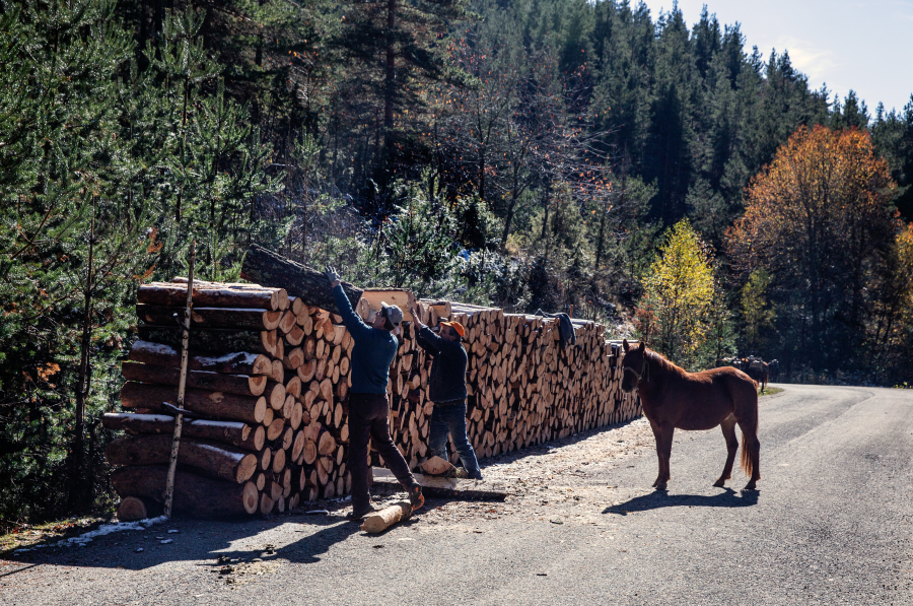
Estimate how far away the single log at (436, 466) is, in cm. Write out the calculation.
Endpoints: (420, 465), (455, 468)
True size ≈ 41.4 cm
Size in the image = sqrt((455 - 420)^2 + (468 - 465)^2) = 35 px
Focal length ≈ 650 px
Depth = focal length * true size / size in the image = 650 * 41.4 / 35 = 768.9 cm
